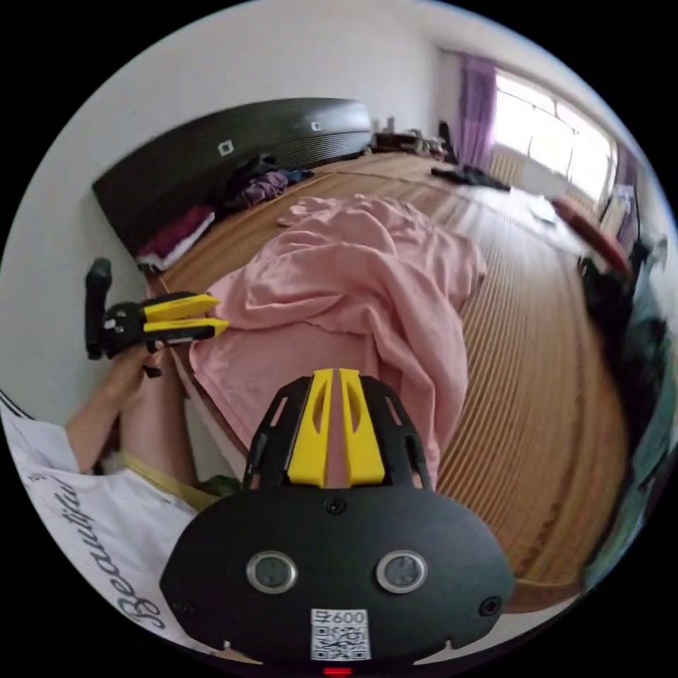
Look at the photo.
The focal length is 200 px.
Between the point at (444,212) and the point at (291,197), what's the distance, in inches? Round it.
34 inches
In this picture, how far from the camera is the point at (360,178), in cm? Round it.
106 centimeters
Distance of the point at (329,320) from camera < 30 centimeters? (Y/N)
N
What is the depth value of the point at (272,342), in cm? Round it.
43 centimeters
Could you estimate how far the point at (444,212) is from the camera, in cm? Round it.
73 centimeters
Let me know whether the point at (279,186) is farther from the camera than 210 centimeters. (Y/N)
N
